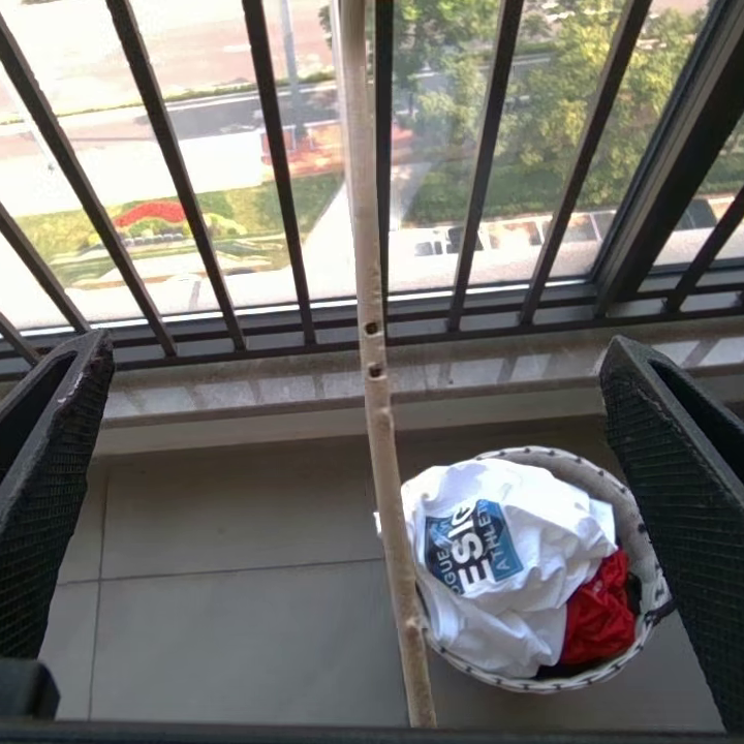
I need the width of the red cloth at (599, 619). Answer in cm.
9.6 cm.
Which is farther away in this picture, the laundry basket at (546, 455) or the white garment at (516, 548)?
The laundry basket.
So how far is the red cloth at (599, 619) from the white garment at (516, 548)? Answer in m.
0.157 m.
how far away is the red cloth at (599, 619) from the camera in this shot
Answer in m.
0.928 m.
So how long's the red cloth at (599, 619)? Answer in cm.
14.8 cm.
